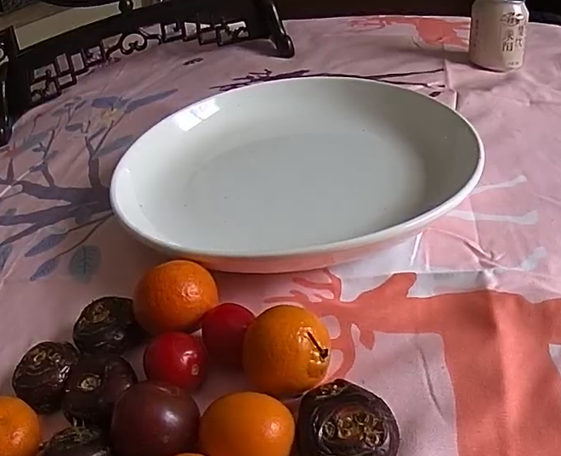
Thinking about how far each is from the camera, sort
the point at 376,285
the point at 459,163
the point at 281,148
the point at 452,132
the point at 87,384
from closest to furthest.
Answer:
the point at 87,384, the point at 376,285, the point at 459,163, the point at 452,132, the point at 281,148

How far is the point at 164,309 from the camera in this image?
0.820ft

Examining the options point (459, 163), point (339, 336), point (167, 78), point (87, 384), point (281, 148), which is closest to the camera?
point (87, 384)

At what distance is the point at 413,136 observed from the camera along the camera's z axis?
396 millimetres

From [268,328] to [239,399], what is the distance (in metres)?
0.034

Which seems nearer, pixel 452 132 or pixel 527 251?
pixel 527 251

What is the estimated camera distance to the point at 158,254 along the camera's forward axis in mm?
335

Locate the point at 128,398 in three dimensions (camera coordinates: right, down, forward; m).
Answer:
(-0.065, 0.067, 0.204)

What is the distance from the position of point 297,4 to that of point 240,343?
1.192 meters

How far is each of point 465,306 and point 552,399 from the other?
69mm

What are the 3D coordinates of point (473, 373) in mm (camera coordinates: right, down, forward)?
(89, 66, 223)

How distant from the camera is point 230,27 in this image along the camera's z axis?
2.284ft

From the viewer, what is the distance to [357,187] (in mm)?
357

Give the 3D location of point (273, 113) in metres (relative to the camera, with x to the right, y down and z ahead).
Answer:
(-0.009, -0.101, 0.452)

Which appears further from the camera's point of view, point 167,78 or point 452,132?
point 167,78

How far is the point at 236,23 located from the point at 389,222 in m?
0.486

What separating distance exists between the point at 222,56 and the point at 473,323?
1.756 feet

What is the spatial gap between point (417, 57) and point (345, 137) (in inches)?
9.52

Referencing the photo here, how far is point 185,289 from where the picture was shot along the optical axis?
9.98 inches

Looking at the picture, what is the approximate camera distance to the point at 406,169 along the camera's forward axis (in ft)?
1.207

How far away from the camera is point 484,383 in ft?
0.711

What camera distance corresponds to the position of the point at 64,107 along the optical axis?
62.3cm

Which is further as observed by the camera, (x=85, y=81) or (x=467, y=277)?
(x=85, y=81)
